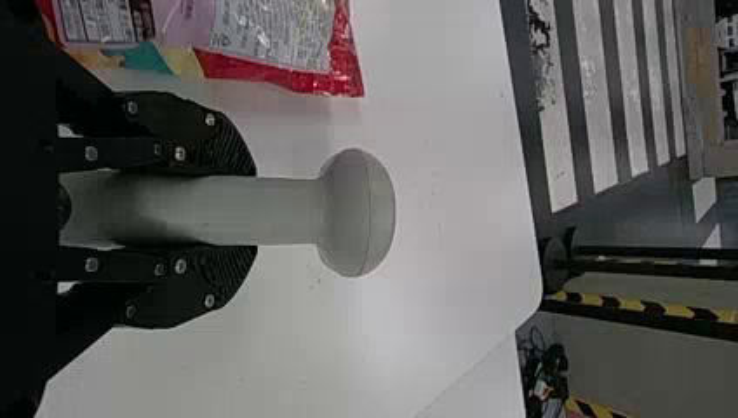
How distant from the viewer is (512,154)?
1.759 feet

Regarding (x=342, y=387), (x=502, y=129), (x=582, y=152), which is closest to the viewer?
(x=342, y=387)

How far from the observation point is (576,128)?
2618 millimetres

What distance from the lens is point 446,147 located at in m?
0.441

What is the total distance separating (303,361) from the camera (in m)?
0.305

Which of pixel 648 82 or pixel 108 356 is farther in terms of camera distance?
pixel 648 82

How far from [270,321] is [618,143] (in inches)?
144.14

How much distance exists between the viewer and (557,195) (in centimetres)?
236.5

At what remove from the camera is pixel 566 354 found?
2228 mm

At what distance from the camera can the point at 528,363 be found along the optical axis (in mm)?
1991

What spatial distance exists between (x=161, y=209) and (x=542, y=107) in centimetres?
244.2

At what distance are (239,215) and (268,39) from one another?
12.9 cm

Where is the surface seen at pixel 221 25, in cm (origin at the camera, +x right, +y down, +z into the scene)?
(-9.2, -11.0, 22.7)

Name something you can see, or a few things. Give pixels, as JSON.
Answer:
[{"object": "scanner", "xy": [357, 213]}]

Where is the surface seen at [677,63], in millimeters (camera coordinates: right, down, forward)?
(3957, -1880, 4895)

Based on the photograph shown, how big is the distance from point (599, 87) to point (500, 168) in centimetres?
303.7

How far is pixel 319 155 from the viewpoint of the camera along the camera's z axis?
32.7cm
